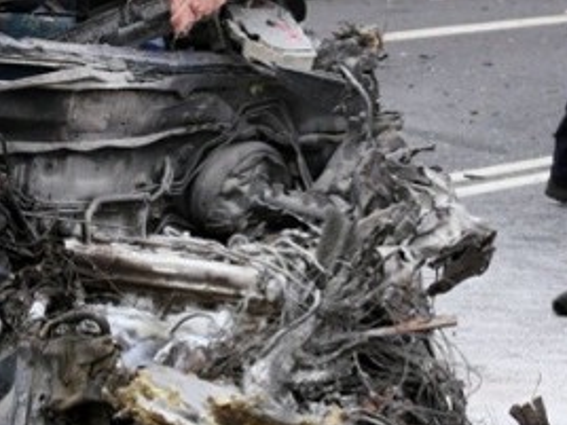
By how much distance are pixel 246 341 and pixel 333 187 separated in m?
1.60

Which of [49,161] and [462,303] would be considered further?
[462,303]

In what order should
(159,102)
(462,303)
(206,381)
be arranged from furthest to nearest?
(462,303)
(159,102)
(206,381)

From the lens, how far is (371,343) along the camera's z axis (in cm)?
939

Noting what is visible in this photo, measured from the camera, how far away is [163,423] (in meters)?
8.44

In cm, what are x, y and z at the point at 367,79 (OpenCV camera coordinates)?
(22, -36, 1110)

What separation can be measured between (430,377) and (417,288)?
0.27m

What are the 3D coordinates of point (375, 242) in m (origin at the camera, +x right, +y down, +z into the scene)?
(0.22, 0.07, 9.88)

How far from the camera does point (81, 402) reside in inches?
350

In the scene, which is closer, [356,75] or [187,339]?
[187,339]

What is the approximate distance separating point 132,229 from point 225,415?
5.78ft

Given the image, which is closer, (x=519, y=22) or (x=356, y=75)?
(x=356, y=75)

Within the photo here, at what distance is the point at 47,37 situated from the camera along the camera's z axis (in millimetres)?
10731

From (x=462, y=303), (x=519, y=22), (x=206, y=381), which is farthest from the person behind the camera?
(x=519, y=22)

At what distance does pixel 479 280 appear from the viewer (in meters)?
14.4

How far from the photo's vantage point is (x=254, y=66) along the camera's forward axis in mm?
10549

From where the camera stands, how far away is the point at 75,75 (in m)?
10.1

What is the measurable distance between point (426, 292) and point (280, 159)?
756mm

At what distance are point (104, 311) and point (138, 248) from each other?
398mm

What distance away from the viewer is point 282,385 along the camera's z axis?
8.86m

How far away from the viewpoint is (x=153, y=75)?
10282 mm

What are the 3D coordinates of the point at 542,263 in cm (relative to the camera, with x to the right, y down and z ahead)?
(95, 18, 1512)

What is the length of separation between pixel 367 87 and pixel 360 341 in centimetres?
199
